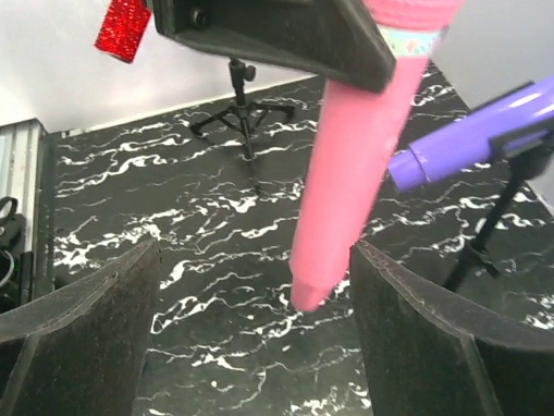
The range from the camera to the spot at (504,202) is 14 inches.
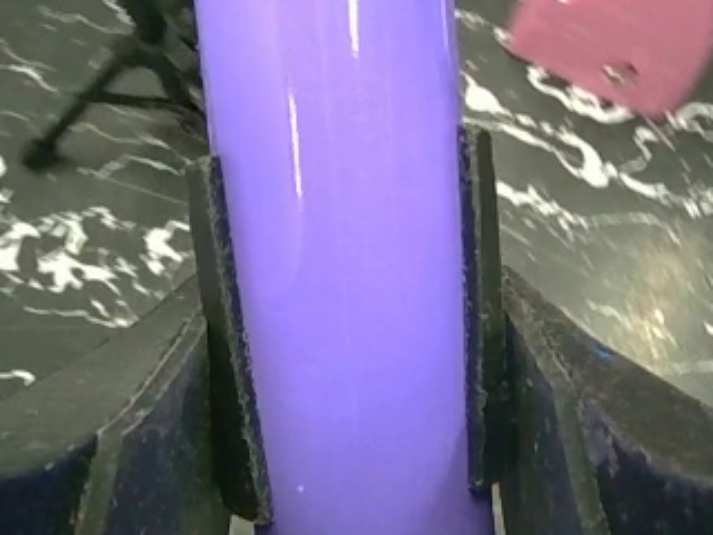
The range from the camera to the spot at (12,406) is 3 inches.
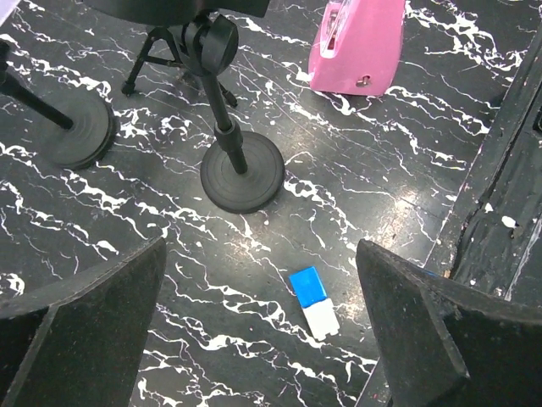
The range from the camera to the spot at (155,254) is 5 inches.
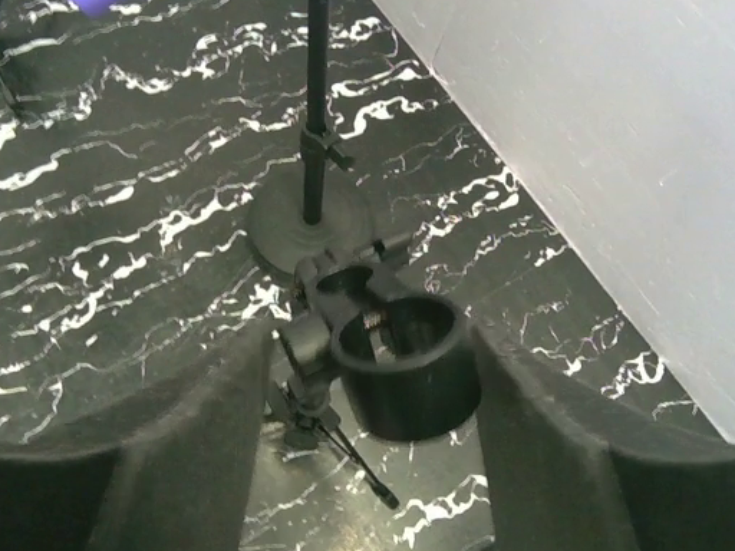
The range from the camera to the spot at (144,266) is 19 inches.
